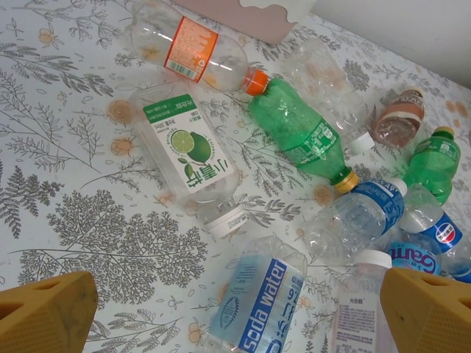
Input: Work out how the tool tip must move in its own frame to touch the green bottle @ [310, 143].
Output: Using the gripper's own axes, the move from the fingertips to the green bottle @ [310, 143] is 83 millimetres right, 34 millimetres down and 243 millimetres forward.
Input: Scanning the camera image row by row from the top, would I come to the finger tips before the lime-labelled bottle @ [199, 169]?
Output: No.
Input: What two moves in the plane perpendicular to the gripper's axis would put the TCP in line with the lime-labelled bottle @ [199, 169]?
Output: Aligning the claw with the lime-labelled bottle @ [199, 169] in the end effector's frame takes 35 millimetres left and 38 millimetres down.
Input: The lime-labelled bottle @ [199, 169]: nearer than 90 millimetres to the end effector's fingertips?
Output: no
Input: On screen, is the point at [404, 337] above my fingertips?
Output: No.
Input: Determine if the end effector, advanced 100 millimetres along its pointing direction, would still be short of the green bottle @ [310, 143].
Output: yes
